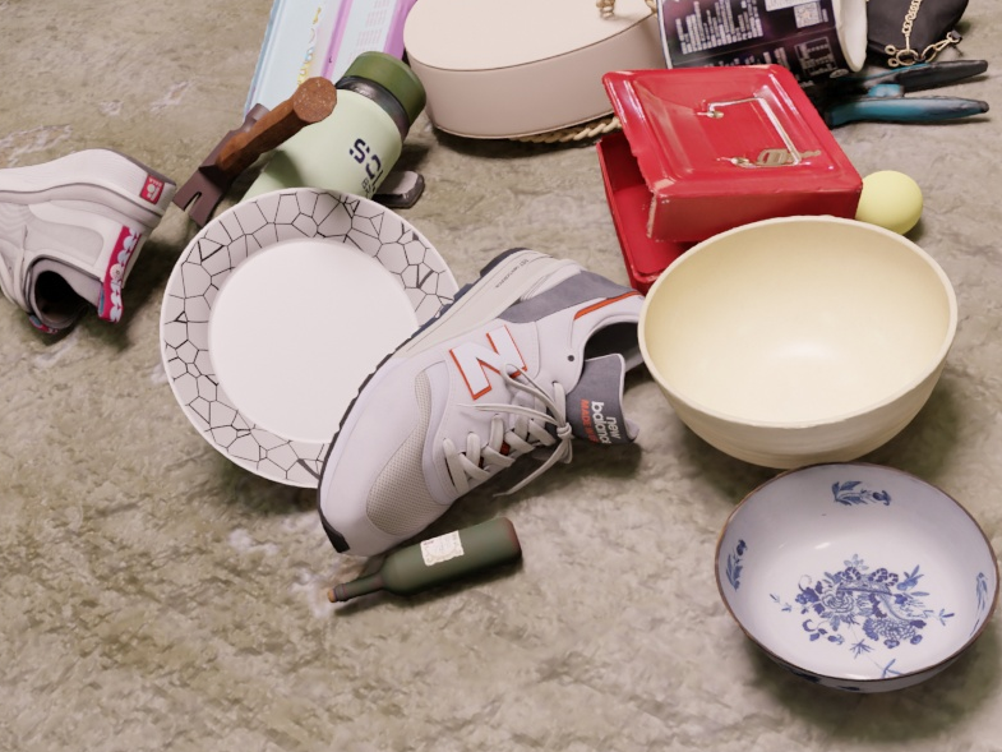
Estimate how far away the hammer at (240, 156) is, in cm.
82.7
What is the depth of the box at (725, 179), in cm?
72.3
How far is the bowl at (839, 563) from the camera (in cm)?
52.6
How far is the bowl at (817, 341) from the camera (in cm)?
61.0
